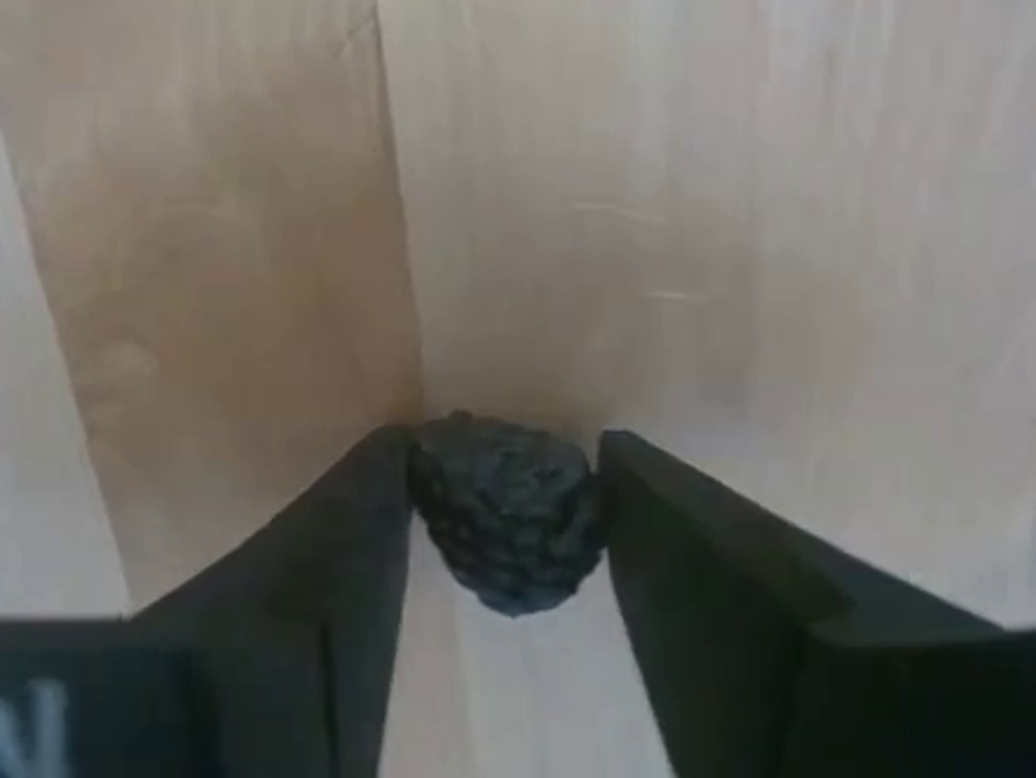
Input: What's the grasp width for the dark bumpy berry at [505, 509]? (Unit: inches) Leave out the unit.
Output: 0.9
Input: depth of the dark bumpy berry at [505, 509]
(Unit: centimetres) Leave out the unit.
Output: 9.4
